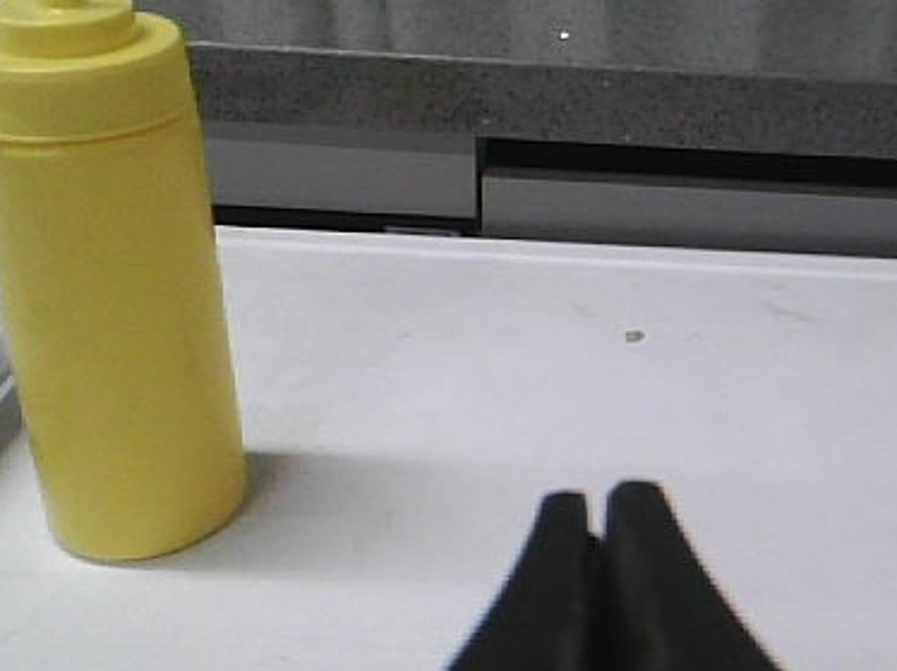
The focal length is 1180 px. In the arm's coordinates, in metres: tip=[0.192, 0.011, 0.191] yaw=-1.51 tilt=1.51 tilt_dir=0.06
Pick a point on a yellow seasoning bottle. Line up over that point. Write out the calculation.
Yellow seasoning bottle: pixel (75, 101)
Going straight down, the gripper lands: below the picture
Error right in the picture ≈ -0.138 m
Error up in the picture ≈ 0.201 m
Picture right, in the arm's axes = (cos(yaw), sin(yaw)) = (cos(-1.51), sin(-1.51)) = (0.061, -0.998)
Picture up, in the arm's axes = (-sin(yaw), cos(yaw)) = (0.998, 0.061)
Move = error right · picture right + error up · picture up = -0.138 · (0.061, -0.998) + 0.201 · (0.998, 0.061) = (0.192, 0.150) m
Goal = tip + move = (0.192, 0.011) + (0.192, 0.150) = (0.384, 0.161) m
Distance to move = √(0.192² + 0.150²) = 0.244 m
Lined up before moving (within 0.02 m)? 0.244 ≥ 0.02, so no
